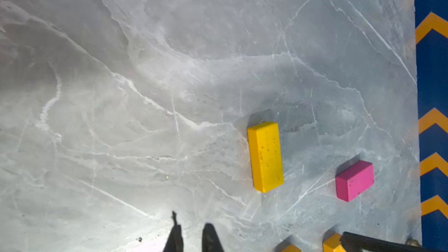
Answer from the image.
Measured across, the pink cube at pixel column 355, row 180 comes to 0.04 m.
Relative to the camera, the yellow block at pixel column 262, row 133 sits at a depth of 0.22 m.
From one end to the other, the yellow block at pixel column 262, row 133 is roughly 0.06 m.
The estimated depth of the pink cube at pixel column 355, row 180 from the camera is 0.30 m.
